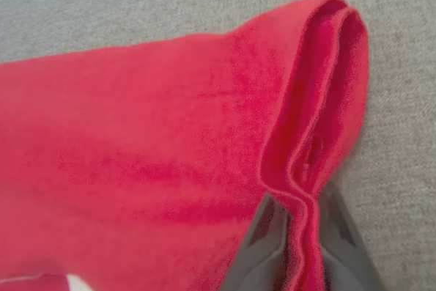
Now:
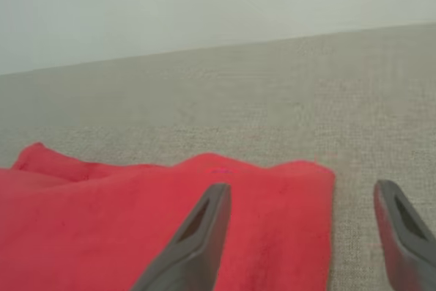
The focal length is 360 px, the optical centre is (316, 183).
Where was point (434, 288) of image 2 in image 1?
on the gripper
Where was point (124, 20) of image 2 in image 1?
out of view
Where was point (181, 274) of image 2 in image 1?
on the gripper
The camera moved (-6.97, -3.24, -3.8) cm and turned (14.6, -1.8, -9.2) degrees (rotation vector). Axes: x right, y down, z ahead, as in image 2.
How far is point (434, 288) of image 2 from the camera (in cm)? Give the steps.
Same point in image 1: it moves with the camera, so can't triangulate
Estimated depth ~ 7.5 cm
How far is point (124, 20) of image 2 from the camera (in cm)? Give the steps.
Same point in image 1: out of view, so can't triangulate
Estimated depth ~ 56.0 cm
